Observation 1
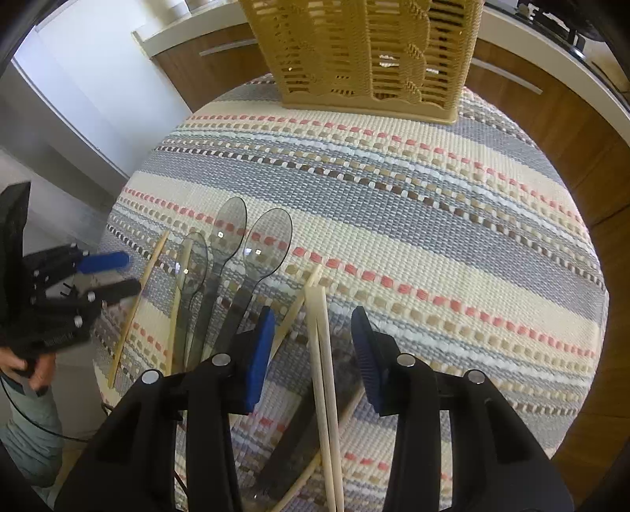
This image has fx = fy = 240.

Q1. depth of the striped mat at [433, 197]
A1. 0.167 m.

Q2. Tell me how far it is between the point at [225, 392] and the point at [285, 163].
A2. 0.185 m.

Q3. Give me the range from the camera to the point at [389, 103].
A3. 0.184 m.

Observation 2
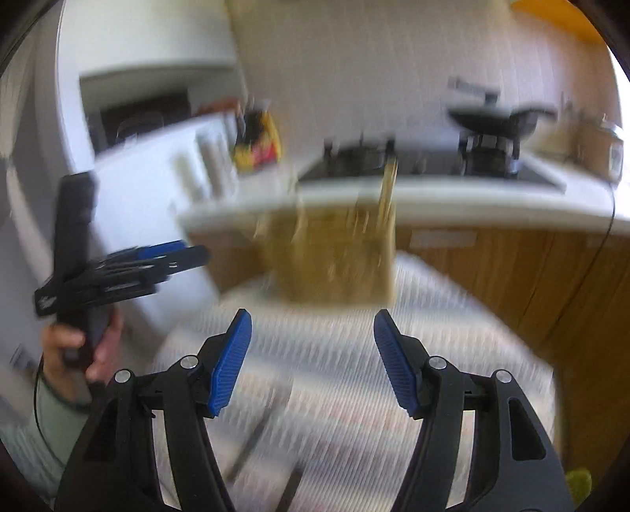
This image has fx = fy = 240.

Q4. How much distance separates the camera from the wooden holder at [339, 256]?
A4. 0.303 m.

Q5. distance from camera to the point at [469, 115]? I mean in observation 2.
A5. 0.462 m.

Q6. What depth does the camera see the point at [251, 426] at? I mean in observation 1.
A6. 0.143 m.

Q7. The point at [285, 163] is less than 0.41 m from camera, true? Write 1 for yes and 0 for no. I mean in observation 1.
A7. 1

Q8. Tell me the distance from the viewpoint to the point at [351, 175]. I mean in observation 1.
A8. 0.184 m.

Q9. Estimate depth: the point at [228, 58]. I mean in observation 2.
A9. 0.736 m.

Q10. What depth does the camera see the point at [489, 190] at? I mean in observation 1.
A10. 0.160 m.

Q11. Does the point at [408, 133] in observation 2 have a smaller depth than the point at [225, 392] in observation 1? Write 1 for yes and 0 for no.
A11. 0

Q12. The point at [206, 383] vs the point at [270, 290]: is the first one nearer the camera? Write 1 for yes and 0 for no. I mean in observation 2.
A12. 1

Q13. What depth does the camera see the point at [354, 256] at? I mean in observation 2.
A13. 0.300 m.

